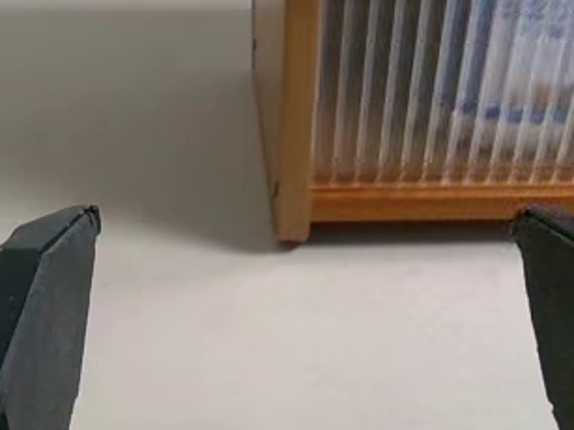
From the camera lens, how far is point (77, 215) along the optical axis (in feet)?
0.324

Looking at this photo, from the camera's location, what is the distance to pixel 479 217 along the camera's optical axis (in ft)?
0.731

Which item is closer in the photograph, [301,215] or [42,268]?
[42,268]

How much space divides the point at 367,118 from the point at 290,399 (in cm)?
8.6

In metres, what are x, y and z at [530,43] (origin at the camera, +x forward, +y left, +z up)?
(0.207, -0.067, 0.048)

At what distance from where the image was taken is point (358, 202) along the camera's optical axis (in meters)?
0.218

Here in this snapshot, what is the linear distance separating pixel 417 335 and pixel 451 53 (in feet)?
0.257

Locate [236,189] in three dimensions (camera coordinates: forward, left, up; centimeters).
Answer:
(24.5, 1.7, 0.9)

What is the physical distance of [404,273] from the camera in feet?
0.665

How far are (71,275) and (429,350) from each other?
0.364 ft

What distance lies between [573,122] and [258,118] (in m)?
0.120

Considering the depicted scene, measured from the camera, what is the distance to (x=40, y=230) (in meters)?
0.094

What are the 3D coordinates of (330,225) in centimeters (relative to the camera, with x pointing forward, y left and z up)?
(22.4, -1.3, -0.3)

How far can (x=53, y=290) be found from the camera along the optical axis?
84mm

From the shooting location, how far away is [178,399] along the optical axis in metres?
0.167

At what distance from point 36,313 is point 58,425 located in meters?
0.014

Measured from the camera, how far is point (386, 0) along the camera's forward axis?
0.195 metres

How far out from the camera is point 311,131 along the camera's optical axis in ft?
0.684

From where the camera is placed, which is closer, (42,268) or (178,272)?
(42,268)

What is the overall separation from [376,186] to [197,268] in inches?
2.32

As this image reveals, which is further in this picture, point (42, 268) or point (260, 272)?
point (260, 272)
